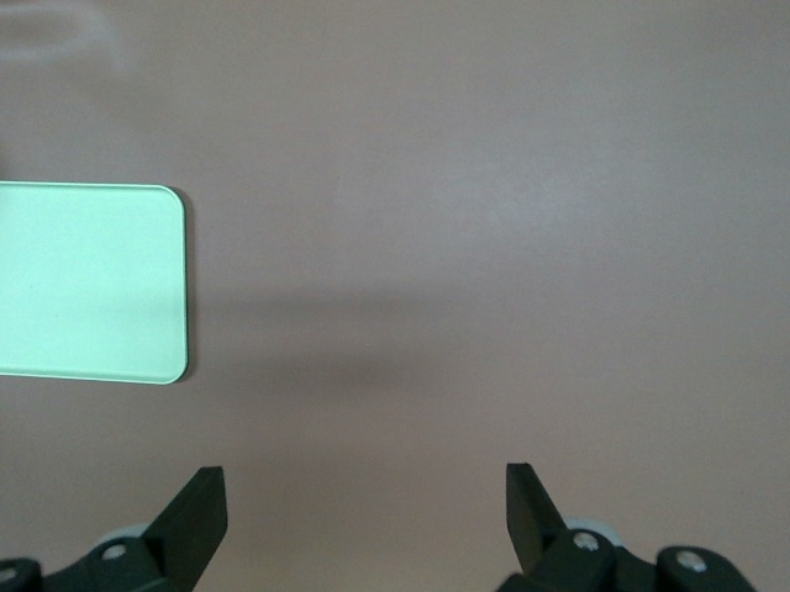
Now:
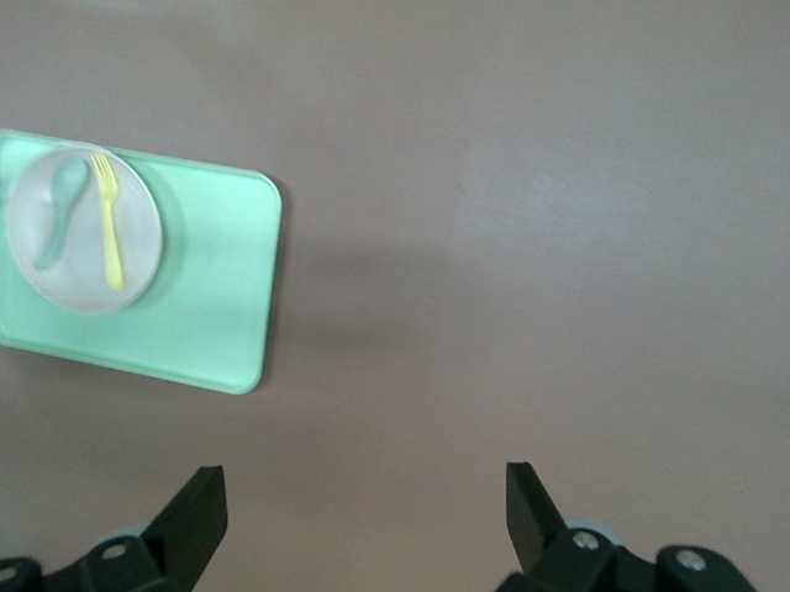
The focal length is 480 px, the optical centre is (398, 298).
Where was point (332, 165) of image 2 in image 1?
[222, 171]
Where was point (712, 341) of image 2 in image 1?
[568, 278]
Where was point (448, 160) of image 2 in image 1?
[320, 153]
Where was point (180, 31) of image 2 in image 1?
[76, 71]
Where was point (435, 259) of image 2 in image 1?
[321, 240]
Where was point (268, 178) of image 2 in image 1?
[169, 188]
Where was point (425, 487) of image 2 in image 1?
[344, 447]
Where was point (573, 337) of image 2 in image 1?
[450, 292]
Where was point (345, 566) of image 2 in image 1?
[285, 533]
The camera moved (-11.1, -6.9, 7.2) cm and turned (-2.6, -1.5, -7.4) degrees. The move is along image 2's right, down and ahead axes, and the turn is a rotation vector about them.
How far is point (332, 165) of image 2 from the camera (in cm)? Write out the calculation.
In image 1: (222, 171)
Lens distortion: small
Without the rotation = (222, 171) rotated by (2.6, 1.5, 7.4) degrees = (253, 128)
Parallax in x = 253 - 332 = -79 px
Pixels from centre = 253 - 398 = -145 px
Depth = (focal length * move right - pixels from centre * move ahead) / parallax = (480 * (-11.1) - (-145) * 7.2) / (-79) = (-5328 - (-1044)) / (-79) = -4284 / (-79) = 54.2 cm
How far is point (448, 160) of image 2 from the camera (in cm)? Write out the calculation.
In image 1: (320, 153)
Lens distortion: small
Without the rotation = (320, 153) rotated by (2.6, 1.5, 7.4) degrees = (353, 121)
Parallax in x = 353 - 448 = -95 px
Pixels from centre = 353 - 398 = -45 px
Depth = (focal length * move right - pixels from centre * move ahead) / parallax = (480 * (-11.1) - (-45) * 7.2) / (-95) = (-5328 - (-324)) / (-95) = -5004 / (-95) = 52.7 cm
